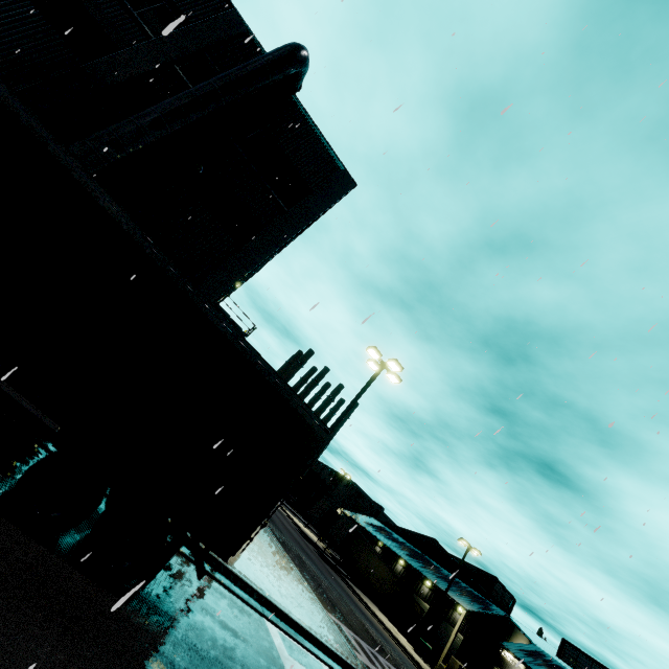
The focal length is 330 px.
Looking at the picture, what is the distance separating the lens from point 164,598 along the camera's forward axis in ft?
19.4

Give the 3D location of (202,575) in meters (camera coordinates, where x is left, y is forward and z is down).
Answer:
(2.26, 5.71, 4.11)

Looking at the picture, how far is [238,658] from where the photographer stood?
20.4 ft

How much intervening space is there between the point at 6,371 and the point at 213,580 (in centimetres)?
678

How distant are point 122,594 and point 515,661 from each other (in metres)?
46.5

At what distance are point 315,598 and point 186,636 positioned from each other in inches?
429

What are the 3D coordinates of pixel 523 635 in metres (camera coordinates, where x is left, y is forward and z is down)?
(-19.62, 34.78, 31.25)

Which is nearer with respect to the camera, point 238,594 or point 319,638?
point 238,594

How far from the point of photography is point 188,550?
27.4 feet

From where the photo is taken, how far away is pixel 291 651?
837 cm

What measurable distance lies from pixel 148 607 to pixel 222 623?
2196mm

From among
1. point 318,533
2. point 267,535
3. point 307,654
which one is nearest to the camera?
point 307,654

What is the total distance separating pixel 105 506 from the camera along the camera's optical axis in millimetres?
6992

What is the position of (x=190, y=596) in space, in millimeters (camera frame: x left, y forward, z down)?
(2879, 6699, 5244)

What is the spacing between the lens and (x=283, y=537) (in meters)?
24.9

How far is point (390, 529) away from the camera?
2014 inches

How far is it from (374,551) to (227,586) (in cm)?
3373

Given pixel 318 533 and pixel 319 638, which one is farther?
pixel 318 533

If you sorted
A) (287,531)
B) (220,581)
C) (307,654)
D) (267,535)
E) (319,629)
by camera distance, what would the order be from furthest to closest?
(287,531)
(267,535)
(319,629)
(307,654)
(220,581)

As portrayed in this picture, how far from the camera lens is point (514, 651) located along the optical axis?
105ft

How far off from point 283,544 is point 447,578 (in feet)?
88.0

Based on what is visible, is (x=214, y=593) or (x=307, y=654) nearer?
(x=214, y=593)

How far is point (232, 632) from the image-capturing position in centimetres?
681
